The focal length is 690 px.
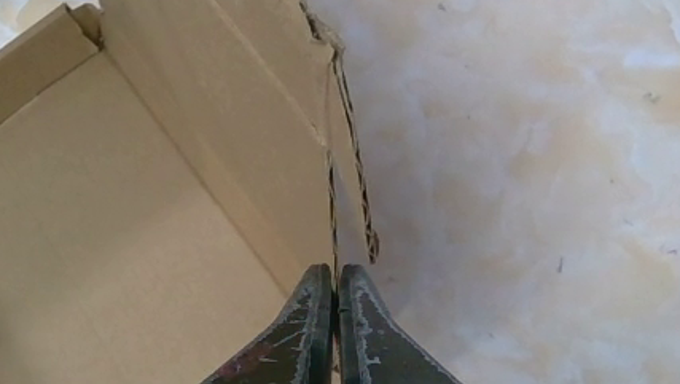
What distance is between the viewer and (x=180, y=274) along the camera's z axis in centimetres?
29.8

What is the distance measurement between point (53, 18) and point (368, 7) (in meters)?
0.14

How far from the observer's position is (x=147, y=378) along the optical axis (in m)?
0.29

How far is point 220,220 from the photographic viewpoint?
303 mm

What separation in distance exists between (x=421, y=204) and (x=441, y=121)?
0.04 meters

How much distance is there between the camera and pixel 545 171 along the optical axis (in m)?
0.29

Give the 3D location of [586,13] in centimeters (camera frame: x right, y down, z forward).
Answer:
(11.1, -8.0, 30.5)

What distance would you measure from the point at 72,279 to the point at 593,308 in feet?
0.73

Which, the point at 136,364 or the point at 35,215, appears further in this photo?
the point at 35,215

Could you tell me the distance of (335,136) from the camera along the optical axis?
133 mm

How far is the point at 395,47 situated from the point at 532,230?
104 millimetres

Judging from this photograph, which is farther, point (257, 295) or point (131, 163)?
point (131, 163)

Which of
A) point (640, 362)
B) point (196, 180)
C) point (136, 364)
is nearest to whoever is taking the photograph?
point (640, 362)

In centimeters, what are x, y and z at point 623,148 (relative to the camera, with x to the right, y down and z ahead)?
(11.9, -1.8, 28.5)

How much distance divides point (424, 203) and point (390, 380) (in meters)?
0.21

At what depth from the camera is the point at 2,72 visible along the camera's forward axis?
316mm

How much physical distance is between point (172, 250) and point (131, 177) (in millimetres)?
42

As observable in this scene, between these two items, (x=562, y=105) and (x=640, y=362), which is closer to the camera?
(x=640, y=362)

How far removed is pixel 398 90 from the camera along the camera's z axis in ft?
1.01

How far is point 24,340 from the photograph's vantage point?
0.30 metres

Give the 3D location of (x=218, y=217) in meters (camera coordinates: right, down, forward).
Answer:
(-0.053, 0.011, 0.303)

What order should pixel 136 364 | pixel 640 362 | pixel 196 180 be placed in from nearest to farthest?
pixel 640 362 < pixel 136 364 < pixel 196 180

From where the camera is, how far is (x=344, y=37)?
0.32 metres
